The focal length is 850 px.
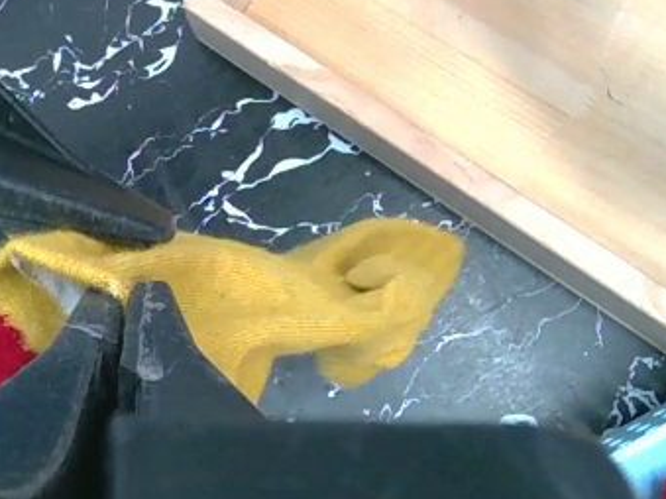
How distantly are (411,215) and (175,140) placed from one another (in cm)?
14.8

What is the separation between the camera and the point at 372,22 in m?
0.52

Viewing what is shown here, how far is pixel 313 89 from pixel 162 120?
0.357ft

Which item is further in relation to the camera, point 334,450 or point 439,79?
point 439,79

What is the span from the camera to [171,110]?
520 mm

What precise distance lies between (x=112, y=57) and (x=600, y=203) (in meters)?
0.30

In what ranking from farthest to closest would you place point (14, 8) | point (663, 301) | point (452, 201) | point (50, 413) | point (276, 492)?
point (14, 8) → point (452, 201) → point (663, 301) → point (50, 413) → point (276, 492)

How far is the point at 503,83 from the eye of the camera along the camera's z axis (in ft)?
1.68

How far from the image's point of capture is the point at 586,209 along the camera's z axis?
505mm

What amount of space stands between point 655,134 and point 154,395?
469 mm

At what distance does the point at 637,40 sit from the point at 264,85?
0.21 m

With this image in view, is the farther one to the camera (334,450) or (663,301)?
(663,301)

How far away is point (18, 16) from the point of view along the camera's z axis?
529 mm

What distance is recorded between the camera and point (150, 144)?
51.8cm

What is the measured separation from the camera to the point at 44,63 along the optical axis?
1.723ft

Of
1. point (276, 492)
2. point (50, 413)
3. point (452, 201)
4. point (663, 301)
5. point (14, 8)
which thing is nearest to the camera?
point (276, 492)

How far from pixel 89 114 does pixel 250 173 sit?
0.11m

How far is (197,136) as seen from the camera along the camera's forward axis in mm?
518

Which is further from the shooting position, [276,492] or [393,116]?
[393,116]

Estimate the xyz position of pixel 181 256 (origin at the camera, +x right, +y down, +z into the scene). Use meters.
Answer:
(-0.028, 0.001, 0.154)

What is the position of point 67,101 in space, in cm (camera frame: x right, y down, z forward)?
(-16.9, -9.5, 52.2)

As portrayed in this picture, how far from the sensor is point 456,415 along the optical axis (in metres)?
0.50

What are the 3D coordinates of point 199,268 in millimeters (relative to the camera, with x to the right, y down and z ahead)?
(-24, 3, 154)
